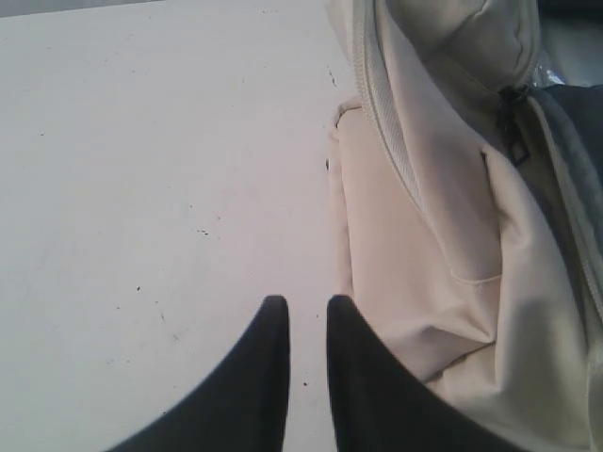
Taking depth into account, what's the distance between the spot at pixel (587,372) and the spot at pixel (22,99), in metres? Approx. 0.535 m.
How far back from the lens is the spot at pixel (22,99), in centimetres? Approx. 48.9 cm.
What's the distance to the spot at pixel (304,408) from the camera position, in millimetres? Approx. 242 mm.
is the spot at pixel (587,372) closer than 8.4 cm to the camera Nope.
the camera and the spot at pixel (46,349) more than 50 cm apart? Nope.
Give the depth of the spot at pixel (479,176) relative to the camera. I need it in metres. Approx. 0.186 m.
